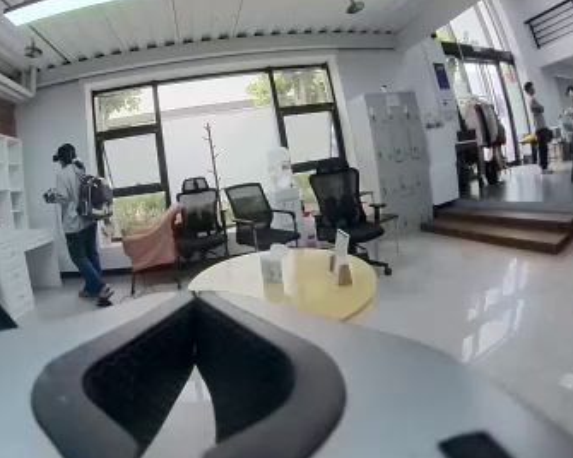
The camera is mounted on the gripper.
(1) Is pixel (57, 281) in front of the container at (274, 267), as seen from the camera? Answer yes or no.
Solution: No.
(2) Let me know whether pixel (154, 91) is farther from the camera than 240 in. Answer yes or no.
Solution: No.
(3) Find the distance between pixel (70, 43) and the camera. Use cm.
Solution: About 174.3 cm.
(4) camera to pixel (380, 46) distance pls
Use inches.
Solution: About 139.9 in.
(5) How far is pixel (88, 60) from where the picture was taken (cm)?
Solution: About 220.2 cm.
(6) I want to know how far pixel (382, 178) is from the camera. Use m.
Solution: About 3.375 m.
